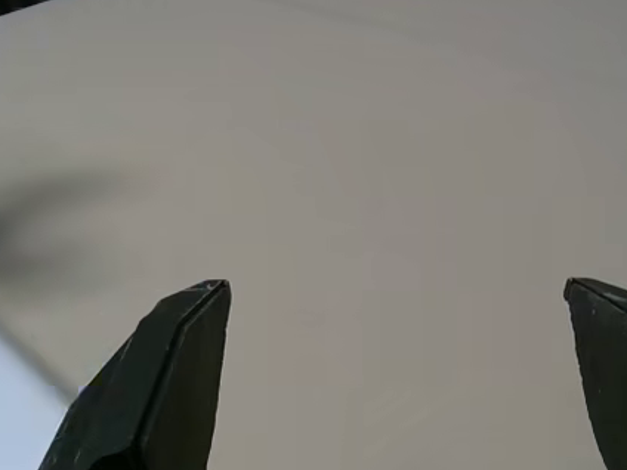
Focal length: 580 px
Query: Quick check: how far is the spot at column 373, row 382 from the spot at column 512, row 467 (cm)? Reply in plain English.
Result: It comes to 6.5cm.
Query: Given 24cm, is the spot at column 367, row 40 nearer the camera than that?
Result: No
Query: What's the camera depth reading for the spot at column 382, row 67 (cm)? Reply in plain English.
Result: About 49.1cm from the camera.
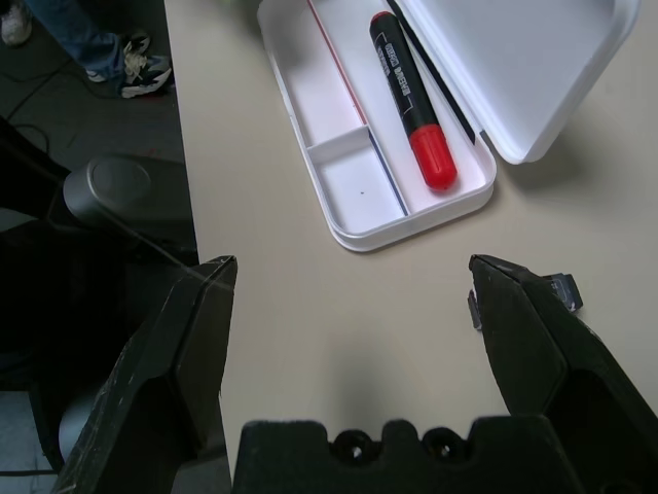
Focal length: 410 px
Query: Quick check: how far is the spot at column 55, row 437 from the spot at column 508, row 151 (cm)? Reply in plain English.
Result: It comes to 37.2cm.
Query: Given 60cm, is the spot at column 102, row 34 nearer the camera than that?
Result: No
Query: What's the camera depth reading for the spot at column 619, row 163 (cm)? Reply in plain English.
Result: About 19.7cm from the camera.
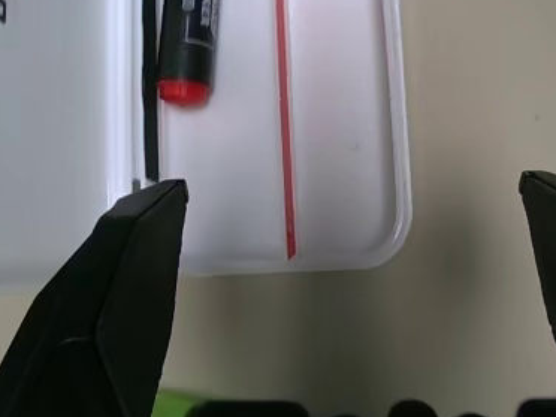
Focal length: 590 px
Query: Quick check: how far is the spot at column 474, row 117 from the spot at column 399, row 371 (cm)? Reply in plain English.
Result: It comes to 8.1cm.
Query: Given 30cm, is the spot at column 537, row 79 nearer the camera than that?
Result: Yes
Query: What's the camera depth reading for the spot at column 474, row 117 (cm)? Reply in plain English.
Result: About 17.8cm from the camera.
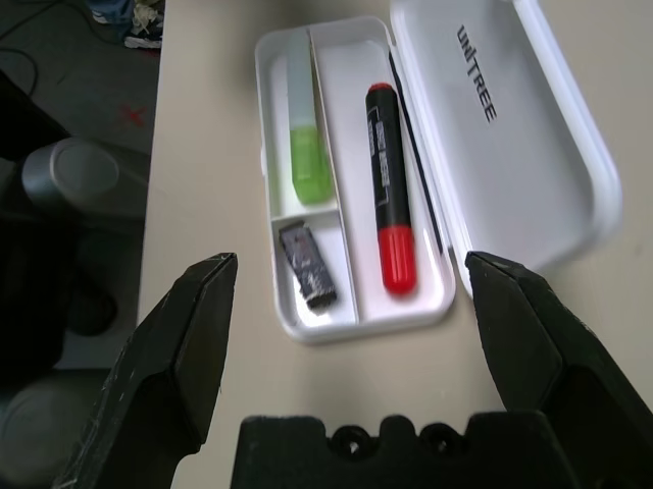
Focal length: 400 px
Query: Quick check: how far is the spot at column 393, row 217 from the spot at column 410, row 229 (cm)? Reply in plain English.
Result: It comes to 1.1cm.
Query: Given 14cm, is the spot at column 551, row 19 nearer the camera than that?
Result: No
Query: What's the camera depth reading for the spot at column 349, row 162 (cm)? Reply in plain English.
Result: About 22.8cm from the camera.
